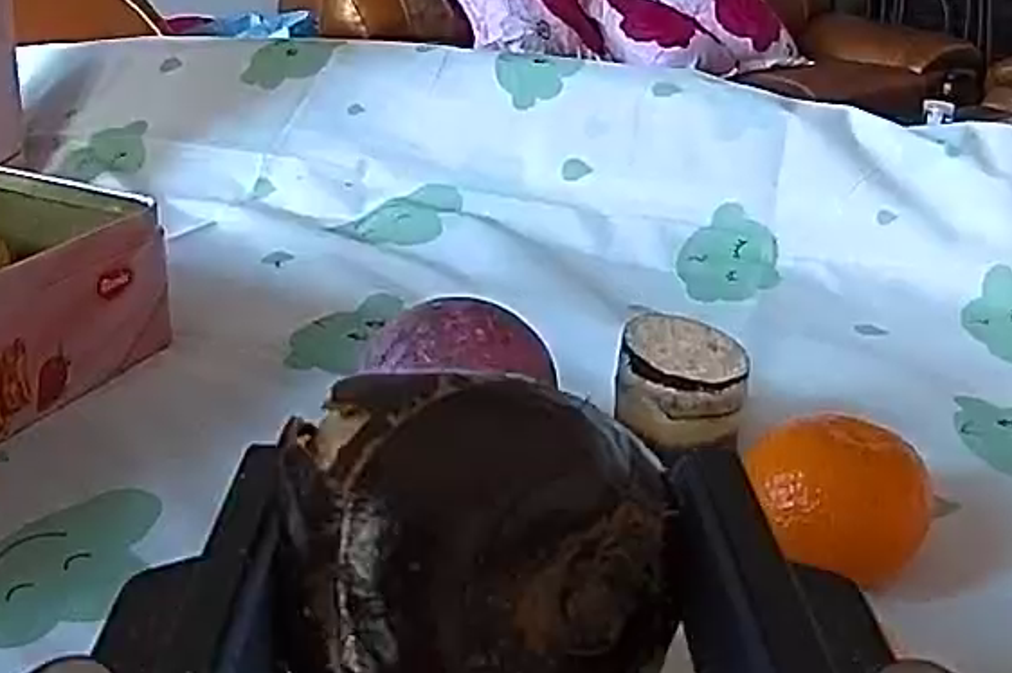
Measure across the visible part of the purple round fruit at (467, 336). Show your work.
Real size ≈ 4.2 cm
Edges: (380, 330), (545, 343)
Size in pixels = √((545 - 380)² + (343 - 330)²) = 166 px
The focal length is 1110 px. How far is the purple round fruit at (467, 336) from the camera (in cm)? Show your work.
Depth = focal length · real size / size in pixels = 1110 · 4.2 / 166 = 28.1 cm
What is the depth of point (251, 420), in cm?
30.9
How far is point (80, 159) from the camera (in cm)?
54.7
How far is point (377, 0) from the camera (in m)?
2.688
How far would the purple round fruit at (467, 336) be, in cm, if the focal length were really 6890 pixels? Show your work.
Depth = focal length · real size / size in pixels = 6890 · 4.2 / 166 = 174.3 cm
